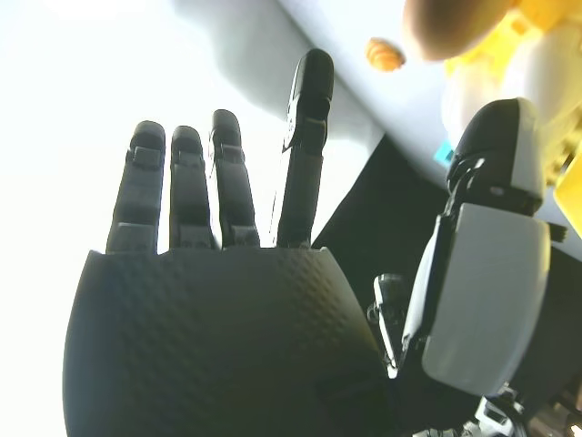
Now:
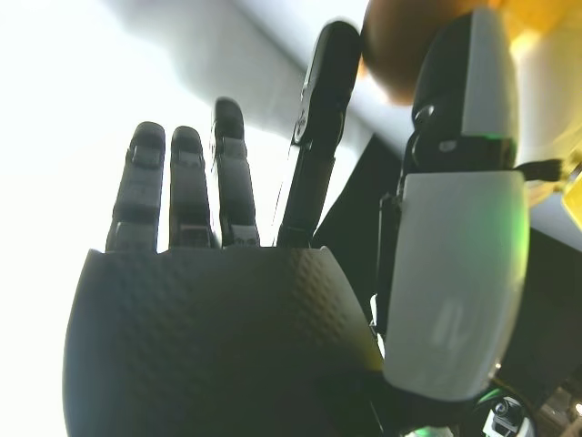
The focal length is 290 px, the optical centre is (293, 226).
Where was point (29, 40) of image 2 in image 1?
[92, 20]
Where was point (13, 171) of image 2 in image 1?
[64, 136]
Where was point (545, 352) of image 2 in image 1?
[540, 359]
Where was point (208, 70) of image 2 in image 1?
[241, 60]
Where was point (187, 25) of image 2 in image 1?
[227, 18]
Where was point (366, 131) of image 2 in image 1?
[377, 129]
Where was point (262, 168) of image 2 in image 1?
[281, 156]
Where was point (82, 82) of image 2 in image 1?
[132, 61]
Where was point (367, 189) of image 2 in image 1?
[376, 188]
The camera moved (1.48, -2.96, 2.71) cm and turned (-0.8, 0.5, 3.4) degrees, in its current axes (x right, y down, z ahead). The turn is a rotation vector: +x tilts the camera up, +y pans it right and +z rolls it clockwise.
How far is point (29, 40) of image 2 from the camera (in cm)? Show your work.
Same point in image 1: (92, 20)
Lens distortion: too large to triangulate
Depth ≈ 20.9 cm
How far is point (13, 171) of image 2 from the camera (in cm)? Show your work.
Same point in image 1: (64, 136)
Lens distortion: too large to triangulate
Depth ≈ 23.6 cm
